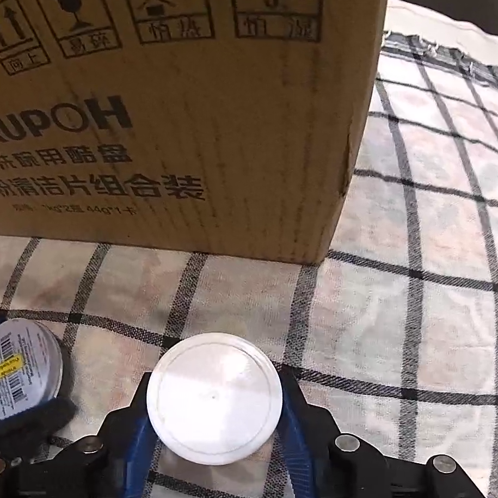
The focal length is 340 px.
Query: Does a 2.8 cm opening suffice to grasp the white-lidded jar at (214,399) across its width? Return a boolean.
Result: False
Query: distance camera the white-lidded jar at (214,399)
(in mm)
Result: 91
